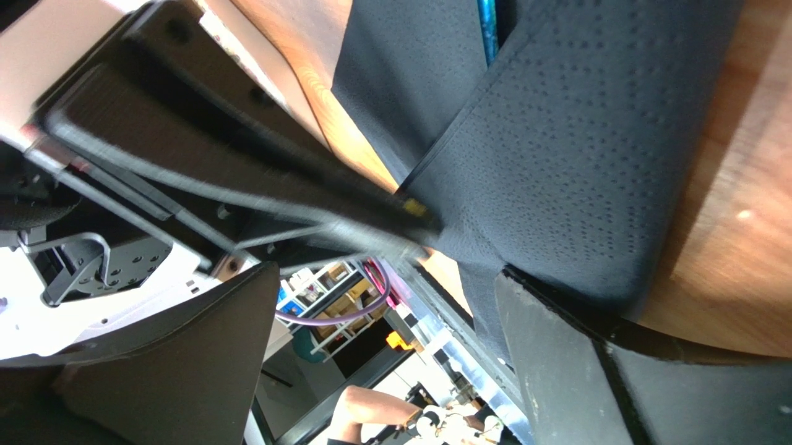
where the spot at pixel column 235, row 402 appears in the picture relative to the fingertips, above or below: Below.
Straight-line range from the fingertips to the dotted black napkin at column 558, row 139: 9 cm.
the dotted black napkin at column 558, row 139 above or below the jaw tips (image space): Above.
